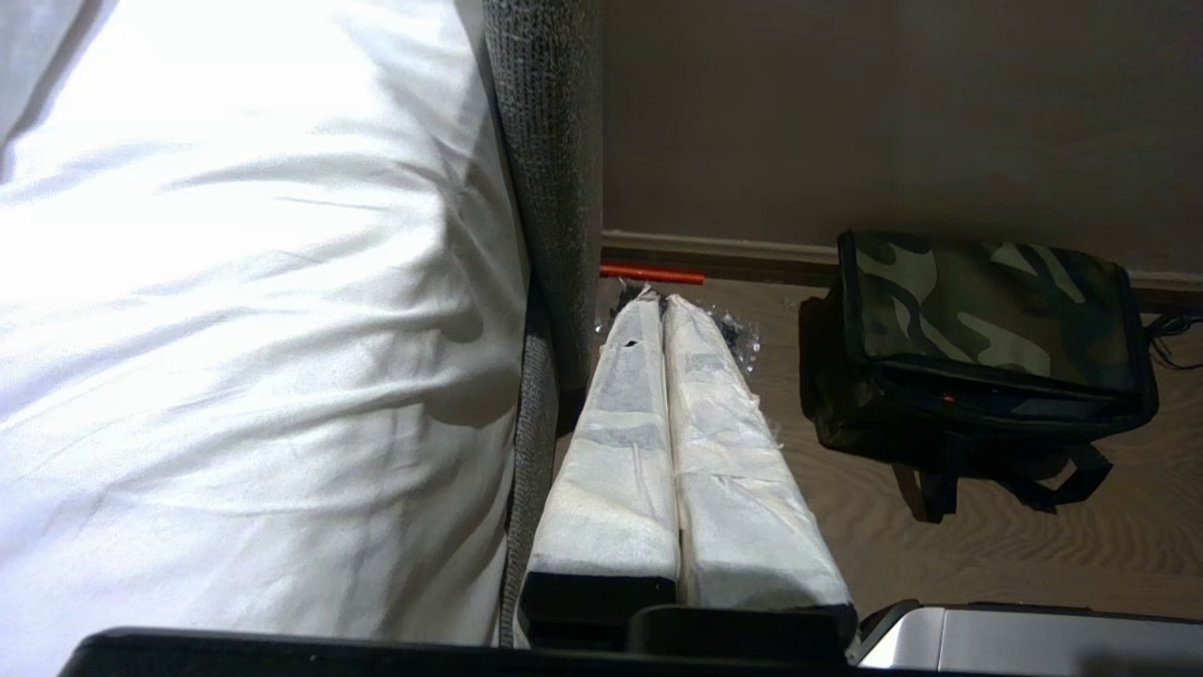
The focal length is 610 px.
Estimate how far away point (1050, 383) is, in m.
0.644
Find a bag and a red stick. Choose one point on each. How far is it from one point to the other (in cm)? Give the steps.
Bag: pixel (975, 365), depth: about 65.2 cm
Red stick: pixel (636, 271), depth: about 90.6 cm
Difference across the image: about 37.2 cm
Depth difference = 90.6 - 65.2 = 25.4 cm
Distance = sqrt(difference across the image^2 + depth difference^2) = sqrt(37.2^2 + 25.4^2) = 45.0 cm
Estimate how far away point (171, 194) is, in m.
0.236
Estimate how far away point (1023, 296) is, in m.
0.685
